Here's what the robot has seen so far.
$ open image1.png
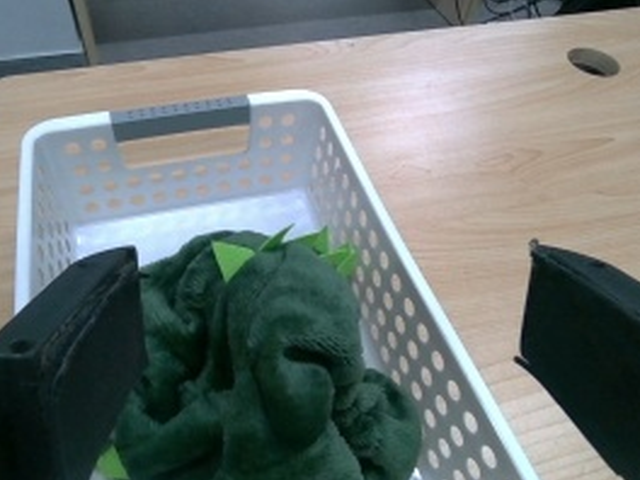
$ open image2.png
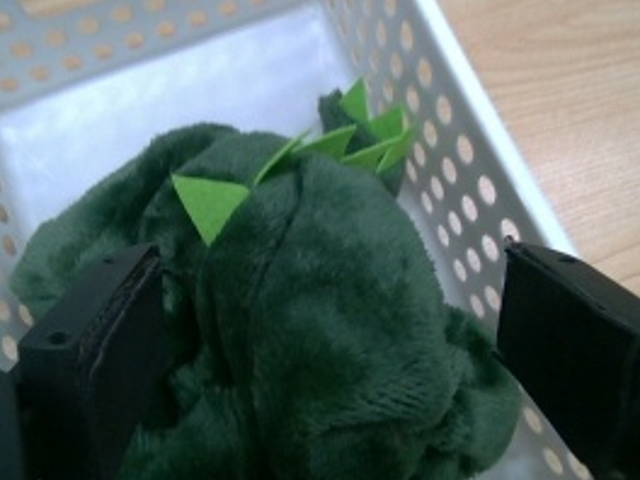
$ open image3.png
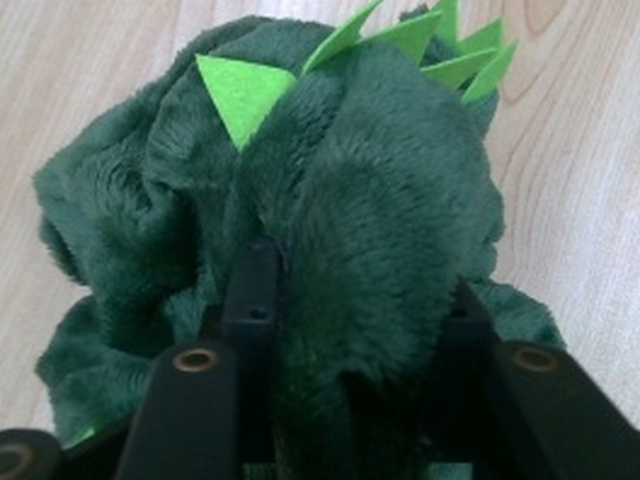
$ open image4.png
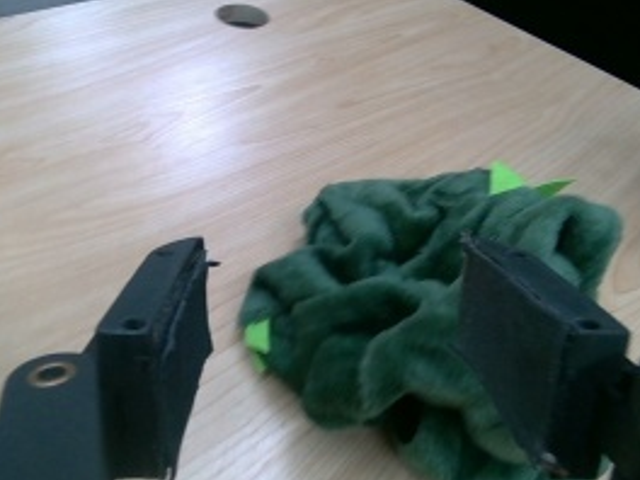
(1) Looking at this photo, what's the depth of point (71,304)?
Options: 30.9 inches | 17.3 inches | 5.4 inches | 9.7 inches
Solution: 9.7 inches
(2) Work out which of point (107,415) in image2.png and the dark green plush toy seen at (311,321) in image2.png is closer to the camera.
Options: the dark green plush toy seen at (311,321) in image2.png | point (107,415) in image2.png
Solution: point (107,415) in image2.png
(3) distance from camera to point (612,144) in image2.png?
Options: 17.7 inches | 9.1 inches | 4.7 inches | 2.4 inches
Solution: 9.1 inches
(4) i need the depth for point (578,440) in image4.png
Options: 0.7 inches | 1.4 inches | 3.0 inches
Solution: 3.0 inches
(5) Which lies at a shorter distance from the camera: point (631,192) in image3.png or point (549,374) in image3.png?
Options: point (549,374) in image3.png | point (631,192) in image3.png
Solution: point (549,374) in image3.png
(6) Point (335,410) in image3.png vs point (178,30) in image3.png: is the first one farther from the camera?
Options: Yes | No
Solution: No
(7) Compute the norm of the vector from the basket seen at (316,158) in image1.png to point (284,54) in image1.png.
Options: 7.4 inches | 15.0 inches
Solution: 7.4 inches
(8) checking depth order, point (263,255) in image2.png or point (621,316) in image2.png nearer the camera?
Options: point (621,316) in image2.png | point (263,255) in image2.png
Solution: point (621,316) in image2.png
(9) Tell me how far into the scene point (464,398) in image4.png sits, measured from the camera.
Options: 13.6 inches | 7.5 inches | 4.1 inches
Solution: 7.5 inches
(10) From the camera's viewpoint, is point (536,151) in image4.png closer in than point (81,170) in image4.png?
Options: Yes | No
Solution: No
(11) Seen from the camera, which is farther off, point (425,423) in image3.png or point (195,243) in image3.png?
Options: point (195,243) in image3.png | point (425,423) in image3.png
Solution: point (195,243) in image3.png
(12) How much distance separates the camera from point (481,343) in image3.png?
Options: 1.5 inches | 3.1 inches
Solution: 3.1 inches
